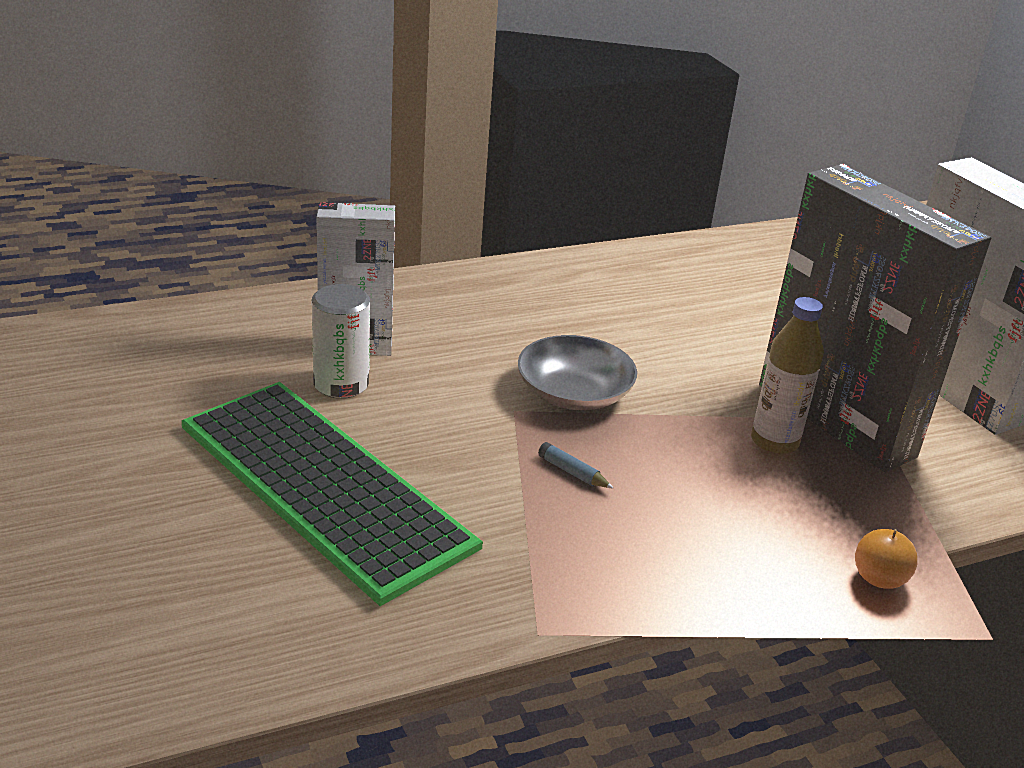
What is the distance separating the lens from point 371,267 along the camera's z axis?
55.73 inches

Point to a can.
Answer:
(341, 340)

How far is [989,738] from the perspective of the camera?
2141 millimetres

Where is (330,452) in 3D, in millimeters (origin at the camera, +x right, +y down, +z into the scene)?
(-197, 74, 1288)

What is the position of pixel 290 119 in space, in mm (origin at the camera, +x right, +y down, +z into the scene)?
(-731, -872, 3923)

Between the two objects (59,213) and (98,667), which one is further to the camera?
(59,213)

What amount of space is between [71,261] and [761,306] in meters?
2.50

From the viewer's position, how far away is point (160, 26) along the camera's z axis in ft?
12.47

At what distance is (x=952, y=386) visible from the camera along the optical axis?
1485 millimetres

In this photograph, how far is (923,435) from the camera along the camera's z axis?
4.496ft

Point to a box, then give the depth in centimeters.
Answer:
(360, 259), 140.9 centimeters

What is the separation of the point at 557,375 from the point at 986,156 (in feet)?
3.02

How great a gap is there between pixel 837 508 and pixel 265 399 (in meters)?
0.65

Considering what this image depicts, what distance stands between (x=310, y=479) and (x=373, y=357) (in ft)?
0.89

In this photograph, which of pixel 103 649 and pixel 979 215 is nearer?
pixel 103 649

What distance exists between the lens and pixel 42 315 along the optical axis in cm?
150.4

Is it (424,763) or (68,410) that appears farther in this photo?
(424,763)

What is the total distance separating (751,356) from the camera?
5.094 ft

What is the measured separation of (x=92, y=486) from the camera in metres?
1.24
